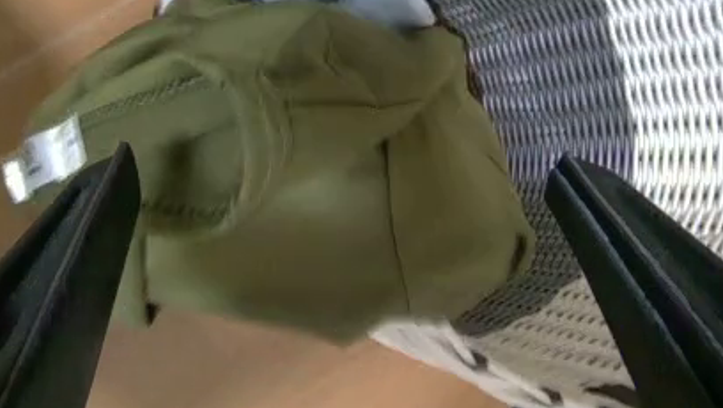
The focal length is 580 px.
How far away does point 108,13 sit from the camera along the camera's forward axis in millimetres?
583

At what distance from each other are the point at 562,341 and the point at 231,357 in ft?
1.298

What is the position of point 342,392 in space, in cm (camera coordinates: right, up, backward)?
(-2.7, -25.1, -77.5)

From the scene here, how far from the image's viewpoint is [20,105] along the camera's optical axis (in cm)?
53.7

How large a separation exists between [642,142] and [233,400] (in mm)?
530

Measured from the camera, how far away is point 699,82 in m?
0.536

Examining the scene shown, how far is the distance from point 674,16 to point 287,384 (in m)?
0.565

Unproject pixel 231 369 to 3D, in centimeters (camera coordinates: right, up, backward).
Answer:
(-15.7, -19.8, -67.9)

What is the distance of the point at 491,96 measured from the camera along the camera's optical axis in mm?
674

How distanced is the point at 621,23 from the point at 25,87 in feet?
1.862

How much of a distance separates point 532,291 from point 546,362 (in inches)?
5.54

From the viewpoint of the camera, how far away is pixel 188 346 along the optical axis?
64.8 cm

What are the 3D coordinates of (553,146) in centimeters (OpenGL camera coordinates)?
(20.7, 6.3, -65.3)

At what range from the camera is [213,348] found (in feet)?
2.179

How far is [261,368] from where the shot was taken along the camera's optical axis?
0.701 m

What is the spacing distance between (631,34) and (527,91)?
4.94 inches

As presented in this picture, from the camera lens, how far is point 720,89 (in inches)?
20.83

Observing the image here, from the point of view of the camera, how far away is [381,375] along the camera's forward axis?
2.676 feet
